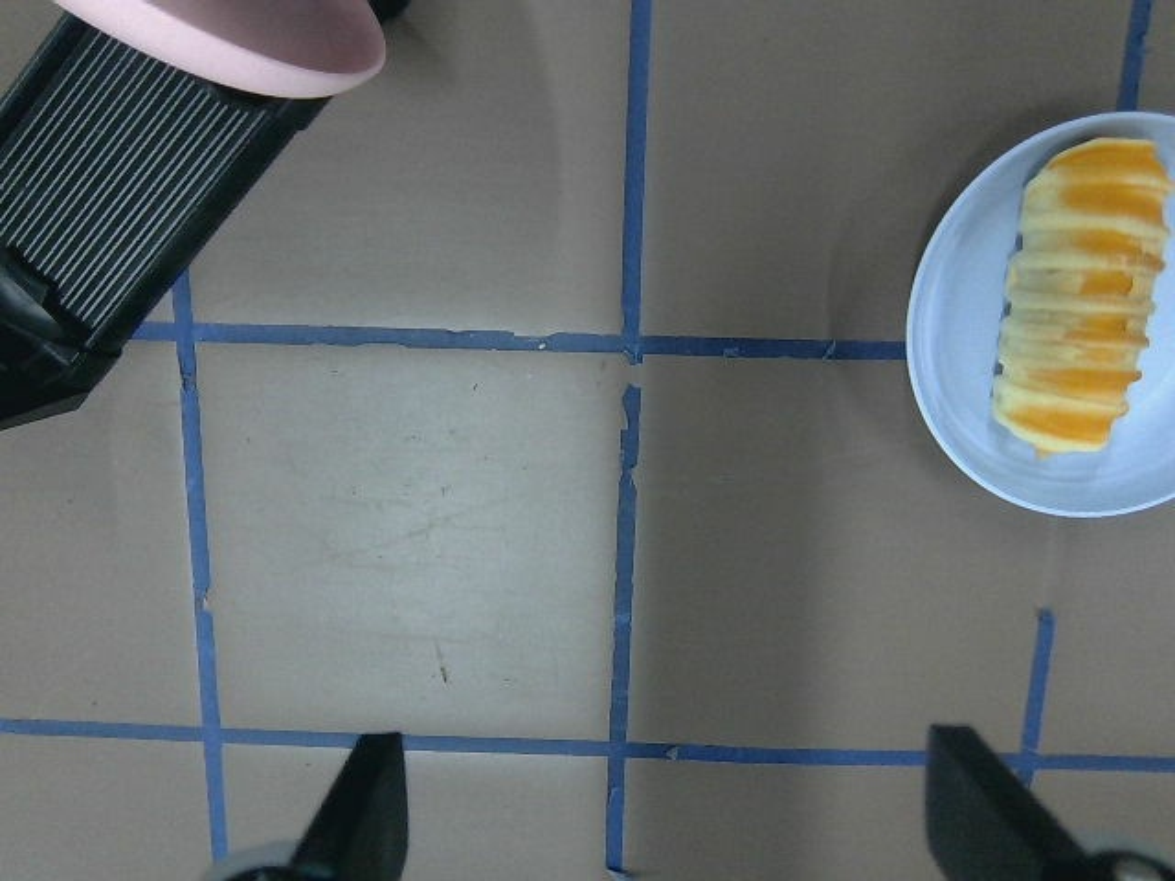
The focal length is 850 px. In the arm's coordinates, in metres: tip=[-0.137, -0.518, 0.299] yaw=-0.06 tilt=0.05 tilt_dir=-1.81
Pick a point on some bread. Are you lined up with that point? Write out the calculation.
Bread: pixel (1076, 303)
Spot straight below the gripper: (624, 455)
Error right in the picture ≈ 0.210 m
Error up in the picture ≈ 0.079 m
Picture right, in the arm's axes = (cos(yaw), sin(yaw)) = (cos(-0.06), sin(-0.06)) = (0.998, -0.060)
Picture up, in the arm's axes = (-sin(yaw), cos(yaw)) = (0.060, 0.998)
Move = error right · picture right + error up · picture up = 0.210 · (0.998, -0.060) + 0.079 · (0.060, 0.998) = (0.214, 0.066) m
Goal = tip + move = (-0.137, -0.518) + (0.214, 0.066) = (0.077, -0.452) m
Distance to move = √(0.214² + 0.066²) = 0.224 m
Lined up (within 0.02 m)? 0.224 ≥ 0.02, so no
